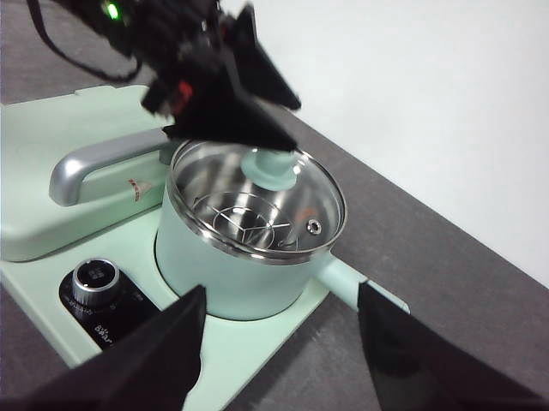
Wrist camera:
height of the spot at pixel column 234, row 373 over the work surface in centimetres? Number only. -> 5.6
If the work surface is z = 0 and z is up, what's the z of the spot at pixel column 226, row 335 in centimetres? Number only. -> 5.5
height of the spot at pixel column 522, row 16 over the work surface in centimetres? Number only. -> 31.4
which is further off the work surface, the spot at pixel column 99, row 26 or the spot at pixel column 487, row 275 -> spot at pixel column 99, row 26
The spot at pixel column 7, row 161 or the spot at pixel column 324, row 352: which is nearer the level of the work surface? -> spot at pixel column 324, row 352
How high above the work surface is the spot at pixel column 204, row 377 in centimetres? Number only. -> 5.6
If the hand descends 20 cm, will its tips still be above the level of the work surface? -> Yes.
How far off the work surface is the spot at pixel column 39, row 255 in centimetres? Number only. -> 6.2
